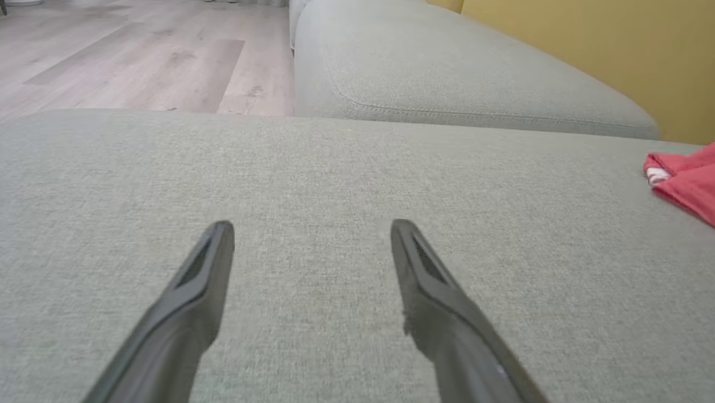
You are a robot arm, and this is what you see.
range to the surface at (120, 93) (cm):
132.0
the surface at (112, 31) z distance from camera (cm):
202.9
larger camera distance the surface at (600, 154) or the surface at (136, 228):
surface at (600, 154)
